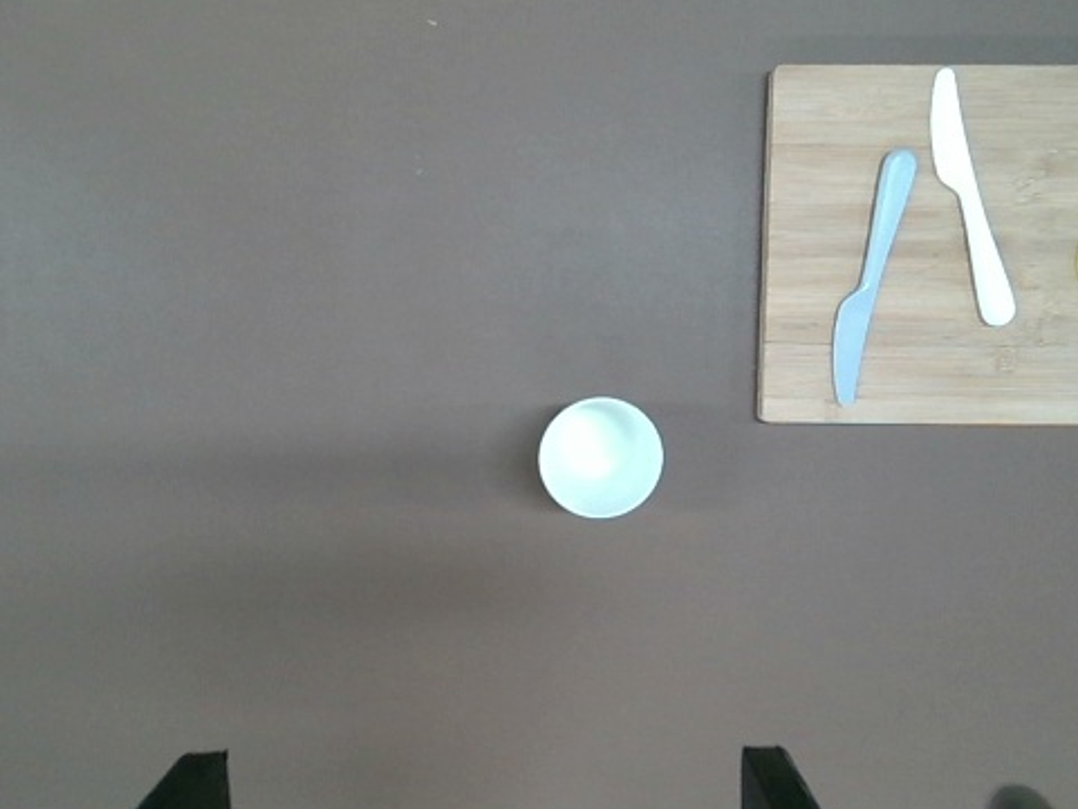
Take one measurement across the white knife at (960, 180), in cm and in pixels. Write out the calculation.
Actual size: about 16.7 cm
Edge pixels: (935, 84), (998, 325)
Size in pixels = sqrt((998 - 935)^2 + (325 - 84)^2) = 249 px
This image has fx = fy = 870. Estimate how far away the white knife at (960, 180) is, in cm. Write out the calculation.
Depth = focal length * actual size / size in pixels = 870 * 16.7 / 249 = 58.3 cm
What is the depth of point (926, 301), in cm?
59.1
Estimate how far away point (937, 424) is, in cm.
61.5
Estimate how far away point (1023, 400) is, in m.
0.601
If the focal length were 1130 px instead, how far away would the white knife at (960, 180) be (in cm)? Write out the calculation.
Depth = focal length * actual size / size in pixels = 1130 * 16.7 / 249 = 75.8 cm
